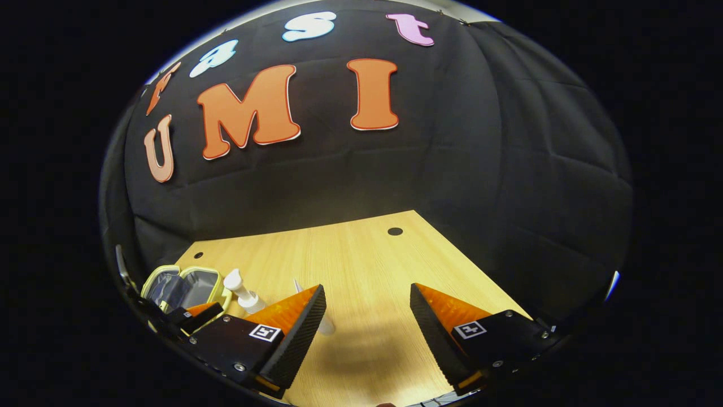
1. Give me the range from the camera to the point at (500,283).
62.0 cm
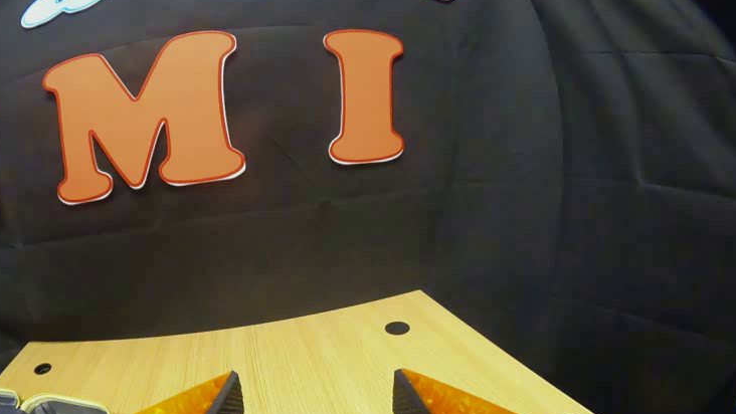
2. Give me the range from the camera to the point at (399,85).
63.6 cm
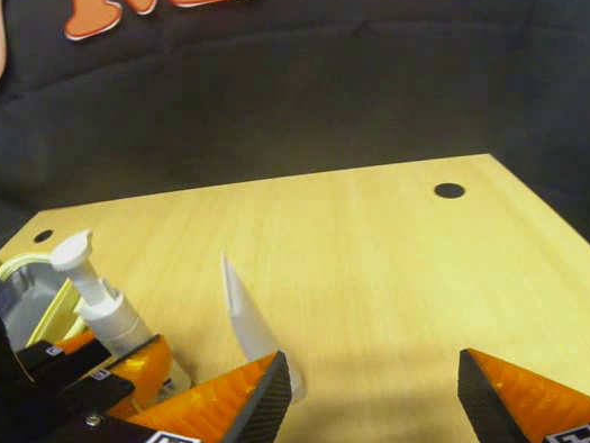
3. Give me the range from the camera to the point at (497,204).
48.8 cm
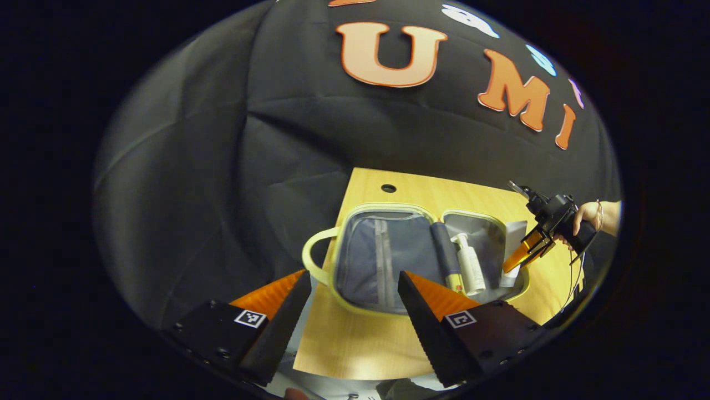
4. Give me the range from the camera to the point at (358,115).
54.5 cm
